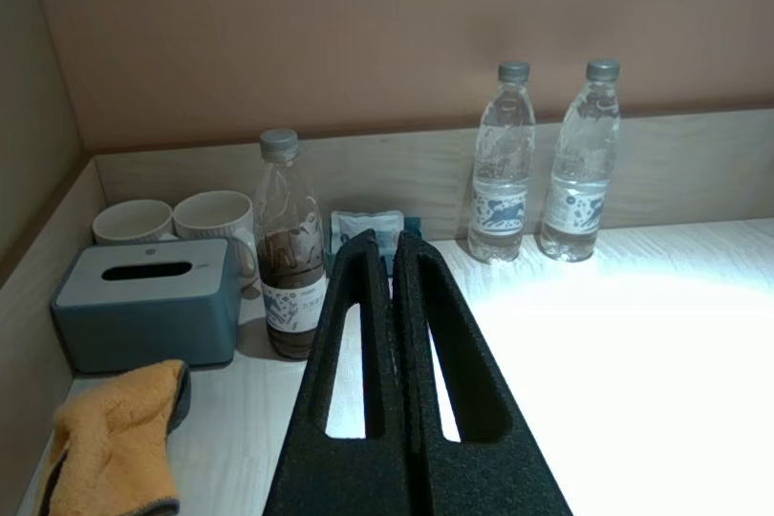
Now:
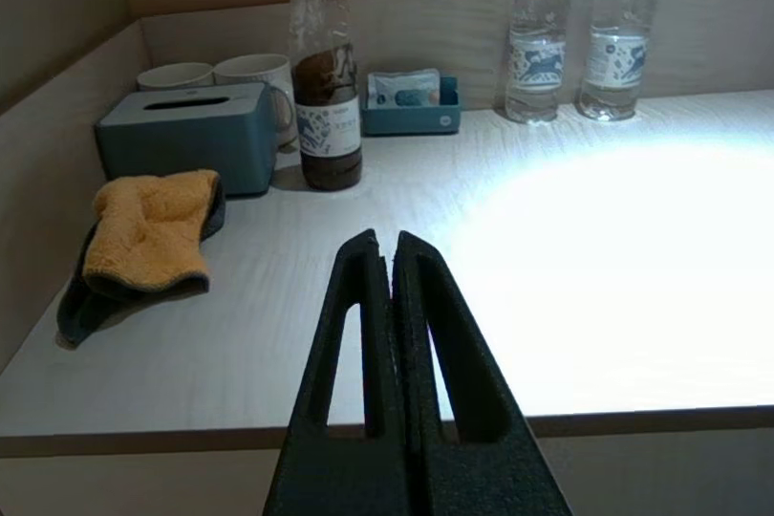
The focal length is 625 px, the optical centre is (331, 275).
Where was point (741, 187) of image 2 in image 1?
[696, 364]
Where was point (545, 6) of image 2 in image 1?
[507, 161]
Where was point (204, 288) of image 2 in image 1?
[175, 510]
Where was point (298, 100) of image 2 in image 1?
[264, 276]
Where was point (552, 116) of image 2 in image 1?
[514, 254]
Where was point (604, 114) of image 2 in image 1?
[564, 252]
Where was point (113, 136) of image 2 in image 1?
[71, 317]
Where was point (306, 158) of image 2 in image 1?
[272, 330]
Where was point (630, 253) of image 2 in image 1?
[596, 459]
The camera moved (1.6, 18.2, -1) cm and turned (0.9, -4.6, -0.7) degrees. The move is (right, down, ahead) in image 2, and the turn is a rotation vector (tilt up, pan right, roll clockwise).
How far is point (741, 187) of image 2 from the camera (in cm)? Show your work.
Match in image 1: (696, 364)
Lens distortion: small
Corrected for the turn = (696, 364) rotated by (-0.9, 4.6, 0.7) degrees = (767, 384)
Parallax in y = 384 - 187 = 197 px
Pixels from centre = 384 - 275 = 109 px
Depth = (focal length × move down - pixels from centre × move ahead) / parallax = (625 × 18.2 - 109 × (-1)) / 197 = (11375 - (-109)) / 197 = 11484 / 197 = 58.3 cm
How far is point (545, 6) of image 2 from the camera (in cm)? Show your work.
Match in image 1: (507, 161)
Lens distortion: small
Corrected for the turn = (507, 161) rotated by (-0.9, 4.6, 0.7) degrees = (563, 171)
Parallax in y = 171 - 6 = 165 px
Pixels from centre = 171 - 275 = -104 px
Depth = (focal length × move down - pixels from centre × move ahead) / parallax = (625 × 18.2 - (-104) × (-1)) / 165 = (11375 - 104) / 165 = 11271 / 165 = 68.3 cm
